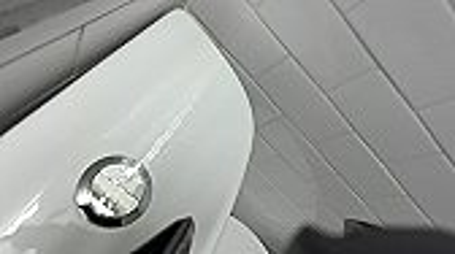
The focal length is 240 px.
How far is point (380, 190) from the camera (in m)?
0.41
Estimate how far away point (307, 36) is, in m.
0.32
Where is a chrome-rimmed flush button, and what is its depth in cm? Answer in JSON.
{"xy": [115, 187], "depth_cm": 21.5}
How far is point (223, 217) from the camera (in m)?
0.27
